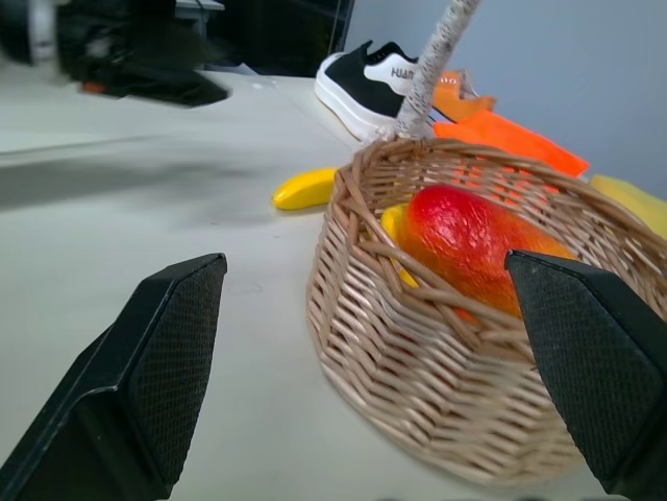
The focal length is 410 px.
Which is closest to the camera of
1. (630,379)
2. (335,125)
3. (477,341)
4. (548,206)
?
(630,379)

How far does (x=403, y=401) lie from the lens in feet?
0.626

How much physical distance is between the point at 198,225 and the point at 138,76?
0.380 ft

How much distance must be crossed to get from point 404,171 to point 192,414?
251 mm

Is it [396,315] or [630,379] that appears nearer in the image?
[630,379]

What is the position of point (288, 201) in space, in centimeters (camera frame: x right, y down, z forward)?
(-3.4, -4.2, 35.4)

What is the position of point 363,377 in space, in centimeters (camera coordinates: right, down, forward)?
(1.7, 6.1, 19.9)

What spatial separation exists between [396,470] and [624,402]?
15.8 cm

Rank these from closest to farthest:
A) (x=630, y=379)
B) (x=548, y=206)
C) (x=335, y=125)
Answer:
(x=630, y=379), (x=548, y=206), (x=335, y=125)

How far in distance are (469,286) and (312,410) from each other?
103 millimetres

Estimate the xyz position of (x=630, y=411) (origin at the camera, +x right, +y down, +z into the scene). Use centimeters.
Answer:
(4.6, 2.4, 6.2)

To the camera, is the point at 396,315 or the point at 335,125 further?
the point at 335,125

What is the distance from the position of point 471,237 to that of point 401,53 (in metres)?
0.397

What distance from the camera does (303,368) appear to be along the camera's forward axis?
237 millimetres

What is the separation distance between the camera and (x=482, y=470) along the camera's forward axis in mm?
193

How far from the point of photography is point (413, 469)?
0.653ft

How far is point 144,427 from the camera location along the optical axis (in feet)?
0.197

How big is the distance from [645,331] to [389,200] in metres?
0.247

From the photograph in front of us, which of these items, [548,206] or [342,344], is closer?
[342,344]

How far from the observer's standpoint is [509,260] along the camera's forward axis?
0.103 m

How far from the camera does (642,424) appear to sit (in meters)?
0.060

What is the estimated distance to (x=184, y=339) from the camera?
0.242 ft

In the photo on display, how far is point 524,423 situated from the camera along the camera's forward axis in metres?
0.172
